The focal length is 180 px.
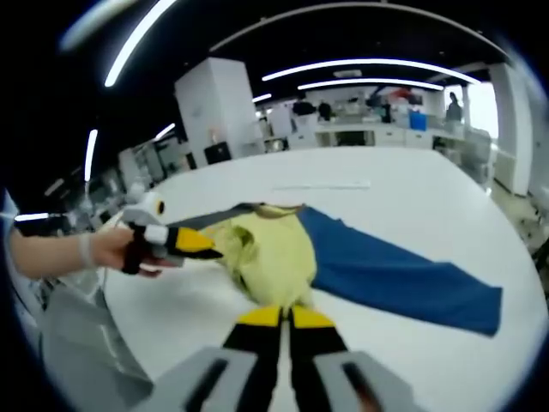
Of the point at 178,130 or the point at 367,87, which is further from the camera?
the point at 367,87

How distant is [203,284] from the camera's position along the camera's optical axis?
0.884 feet

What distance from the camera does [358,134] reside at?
9.223 feet

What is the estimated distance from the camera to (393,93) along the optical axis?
4185 mm

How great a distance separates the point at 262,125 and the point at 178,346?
111.16 inches

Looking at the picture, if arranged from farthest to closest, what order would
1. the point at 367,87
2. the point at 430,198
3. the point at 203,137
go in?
1. the point at 367,87
2. the point at 203,137
3. the point at 430,198

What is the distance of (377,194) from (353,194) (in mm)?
62

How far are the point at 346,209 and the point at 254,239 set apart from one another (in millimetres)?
220

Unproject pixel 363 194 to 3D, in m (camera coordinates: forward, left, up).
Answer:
(0.424, -0.206, 0.071)

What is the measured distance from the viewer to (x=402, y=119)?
6.400 feet

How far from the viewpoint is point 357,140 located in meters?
2.874

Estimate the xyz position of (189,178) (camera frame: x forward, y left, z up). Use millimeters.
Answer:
(1216, 715, 337)

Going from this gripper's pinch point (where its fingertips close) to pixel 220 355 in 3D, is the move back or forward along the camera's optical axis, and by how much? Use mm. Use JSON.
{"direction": "back", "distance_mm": 75}

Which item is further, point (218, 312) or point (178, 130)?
point (178, 130)

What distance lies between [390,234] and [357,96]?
6793mm

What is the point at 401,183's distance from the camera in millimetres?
434

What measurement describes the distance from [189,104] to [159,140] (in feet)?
11.551

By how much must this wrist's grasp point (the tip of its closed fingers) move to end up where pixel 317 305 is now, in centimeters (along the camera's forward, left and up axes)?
(7.7, -3.2, -4.9)

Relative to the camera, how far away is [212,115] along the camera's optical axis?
240.1 cm

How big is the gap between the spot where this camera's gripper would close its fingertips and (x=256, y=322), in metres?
0.047

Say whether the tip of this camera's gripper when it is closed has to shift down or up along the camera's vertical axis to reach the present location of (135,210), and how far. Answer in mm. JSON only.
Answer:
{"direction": "up", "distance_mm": 73}

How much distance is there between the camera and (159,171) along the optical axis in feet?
16.501

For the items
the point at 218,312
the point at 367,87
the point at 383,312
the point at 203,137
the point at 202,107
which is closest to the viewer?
the point at 383,312

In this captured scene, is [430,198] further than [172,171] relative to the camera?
No

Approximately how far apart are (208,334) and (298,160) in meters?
0.821

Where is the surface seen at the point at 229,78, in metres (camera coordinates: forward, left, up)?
(2.288, 0.926, 2.499)

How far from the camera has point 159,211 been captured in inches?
9.77
